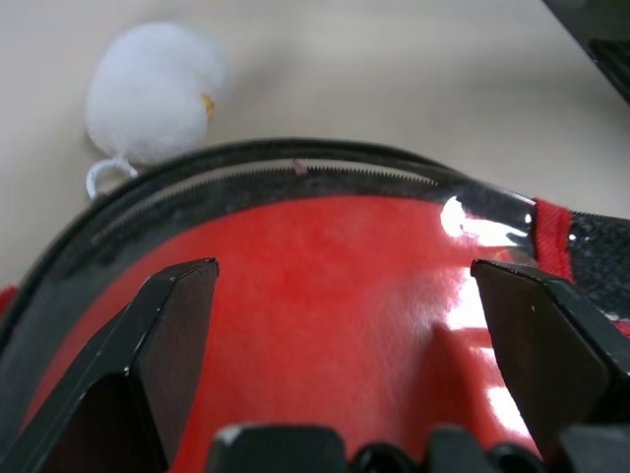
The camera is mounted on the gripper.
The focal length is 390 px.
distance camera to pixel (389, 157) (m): 0.142
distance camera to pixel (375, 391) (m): 0.101
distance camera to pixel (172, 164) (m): 0.142
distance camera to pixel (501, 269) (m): 0.094
